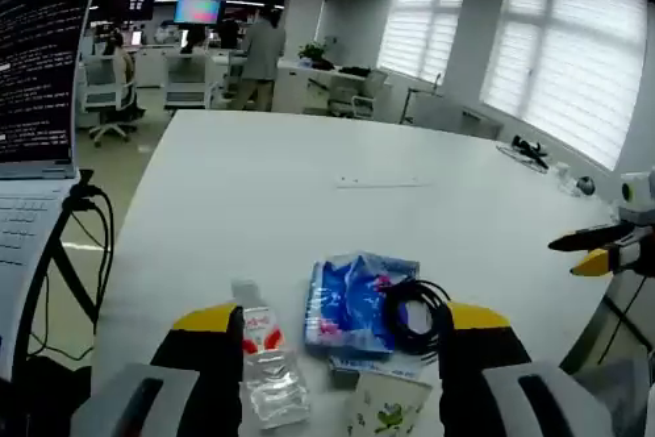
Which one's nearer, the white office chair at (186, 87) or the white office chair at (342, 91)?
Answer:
The white office chair at (186, 87).
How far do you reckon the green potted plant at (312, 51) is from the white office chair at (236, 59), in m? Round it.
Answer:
1.26m.
